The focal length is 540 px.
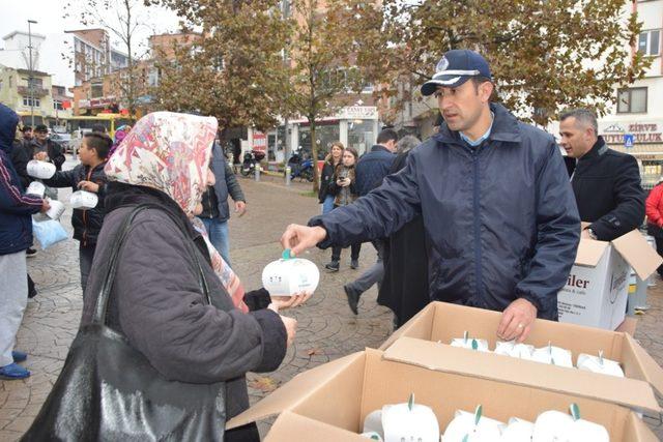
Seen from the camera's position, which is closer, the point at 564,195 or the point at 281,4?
the point at 564,195

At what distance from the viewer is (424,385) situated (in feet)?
5.73

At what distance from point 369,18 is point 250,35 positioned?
12.6m

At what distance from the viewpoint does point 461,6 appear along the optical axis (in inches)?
407

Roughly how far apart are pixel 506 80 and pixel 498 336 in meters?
9.39

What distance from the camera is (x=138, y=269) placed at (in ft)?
4.99

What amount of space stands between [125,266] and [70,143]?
167ft

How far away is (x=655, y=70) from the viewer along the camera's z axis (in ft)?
91.7

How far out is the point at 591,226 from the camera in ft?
13.1

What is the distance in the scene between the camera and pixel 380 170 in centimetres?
721

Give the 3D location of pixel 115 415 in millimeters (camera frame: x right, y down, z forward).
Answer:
(-587, 529, 1458)

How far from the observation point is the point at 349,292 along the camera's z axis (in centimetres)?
575

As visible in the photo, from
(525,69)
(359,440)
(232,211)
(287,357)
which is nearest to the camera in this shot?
(359,440)

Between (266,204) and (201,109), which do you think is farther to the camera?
(201,109)

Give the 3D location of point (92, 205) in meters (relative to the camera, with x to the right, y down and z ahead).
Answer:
(-2.09, -0.14, 4.70)

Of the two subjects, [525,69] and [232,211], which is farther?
[232,211]

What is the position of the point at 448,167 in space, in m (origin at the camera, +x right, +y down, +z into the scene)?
(0.58, -0.27, 2.67)

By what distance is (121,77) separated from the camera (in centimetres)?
1916

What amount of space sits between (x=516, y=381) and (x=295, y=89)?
20375mm

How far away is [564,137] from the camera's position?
446 cm

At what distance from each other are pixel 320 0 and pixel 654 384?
33.0 metres

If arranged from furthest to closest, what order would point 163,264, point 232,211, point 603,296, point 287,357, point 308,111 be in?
point 308,111, point 232,211, point 287,357, point 603,296, point 163,264

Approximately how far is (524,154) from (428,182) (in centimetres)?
47
